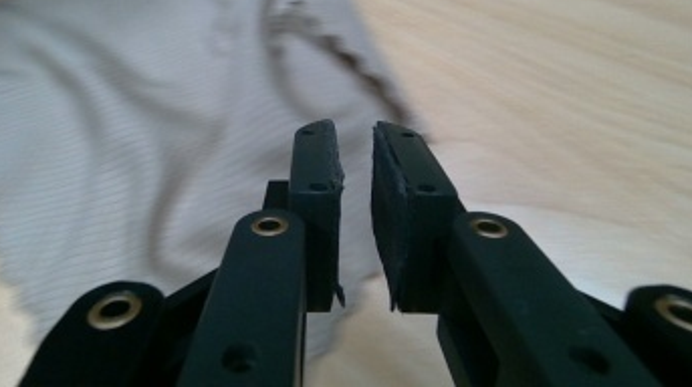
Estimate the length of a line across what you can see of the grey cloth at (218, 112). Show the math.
Actual size ≈ 16.8 cm
Opposite edges: (2, 264), (355, 18)
Apparent size = √((355 - 2)² + (264 - 18)²) = 430 px
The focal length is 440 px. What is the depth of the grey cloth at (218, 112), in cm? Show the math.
Depth = focal length × actual size / apparent size = 440 × 16.8 / 430 = 17.2 cm
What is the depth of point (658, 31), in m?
0.18
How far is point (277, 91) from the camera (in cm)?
18.1
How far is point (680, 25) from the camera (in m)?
0.18
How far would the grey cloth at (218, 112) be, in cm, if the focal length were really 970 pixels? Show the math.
Depth = focal length × actual size / apparent size = 970 × 16.8 / 430 = 37.9 cm
